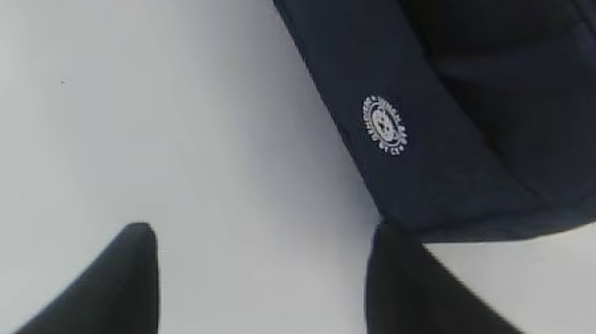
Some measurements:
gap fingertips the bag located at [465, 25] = 17.3 cm
